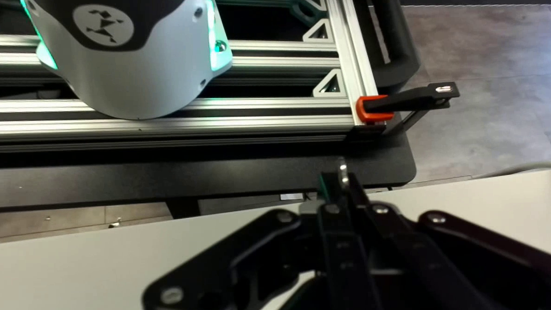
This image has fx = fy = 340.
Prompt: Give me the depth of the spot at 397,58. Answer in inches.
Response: It's 17.0 in away.

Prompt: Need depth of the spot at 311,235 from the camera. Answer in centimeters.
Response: It's 12.2 cm away.

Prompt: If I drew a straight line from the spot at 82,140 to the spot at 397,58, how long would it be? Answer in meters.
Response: Straight line: 0.373 m.

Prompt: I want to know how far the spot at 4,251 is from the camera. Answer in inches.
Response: Depth: 10.5 in.

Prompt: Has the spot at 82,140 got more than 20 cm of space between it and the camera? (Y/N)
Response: Y

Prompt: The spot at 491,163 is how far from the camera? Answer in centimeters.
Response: Maybe 141.3 cm.

